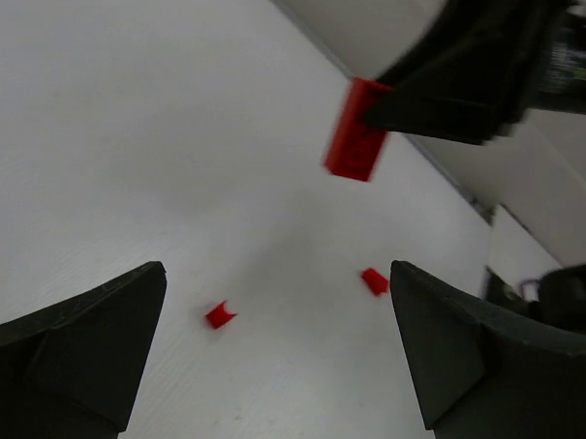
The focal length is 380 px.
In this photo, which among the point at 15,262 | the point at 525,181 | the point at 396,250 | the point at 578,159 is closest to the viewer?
the point at 15,262

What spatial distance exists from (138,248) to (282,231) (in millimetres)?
156

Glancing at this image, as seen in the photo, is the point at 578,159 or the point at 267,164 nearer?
the point at 267,164

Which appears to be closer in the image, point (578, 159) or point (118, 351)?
point (118, 351)

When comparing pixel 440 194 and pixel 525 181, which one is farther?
pixel 525 181

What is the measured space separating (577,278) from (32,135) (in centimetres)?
59.5

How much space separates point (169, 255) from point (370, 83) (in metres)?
0.223

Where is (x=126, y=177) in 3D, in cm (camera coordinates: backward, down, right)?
(-35.3, -3.9, -15.6)

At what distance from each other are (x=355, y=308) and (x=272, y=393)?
0.465 ft

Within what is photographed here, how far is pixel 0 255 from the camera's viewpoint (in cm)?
26.9

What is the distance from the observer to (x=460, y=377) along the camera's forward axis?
0.089 m

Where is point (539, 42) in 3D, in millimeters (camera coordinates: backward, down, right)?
(-223, -104, 145)

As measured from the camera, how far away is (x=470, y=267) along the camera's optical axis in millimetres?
590

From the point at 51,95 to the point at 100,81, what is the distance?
5.3 centimetres

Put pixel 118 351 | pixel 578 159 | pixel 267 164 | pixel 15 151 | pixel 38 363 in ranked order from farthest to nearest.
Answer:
pixel 578 159 → pixel 267 164 → pixel 15 151 → pixel 118 351 → pixel 38 363

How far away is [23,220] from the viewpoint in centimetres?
28.8

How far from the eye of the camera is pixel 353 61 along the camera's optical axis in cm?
72.8

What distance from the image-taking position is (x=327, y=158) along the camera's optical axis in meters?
0.254

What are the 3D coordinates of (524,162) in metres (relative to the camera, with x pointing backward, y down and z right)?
(-0.685, -0.102, 0.418)

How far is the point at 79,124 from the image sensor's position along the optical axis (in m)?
0.354

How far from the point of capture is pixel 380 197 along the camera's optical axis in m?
0.550

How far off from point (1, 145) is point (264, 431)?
12.61 inches

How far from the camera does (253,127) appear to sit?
1.572ft
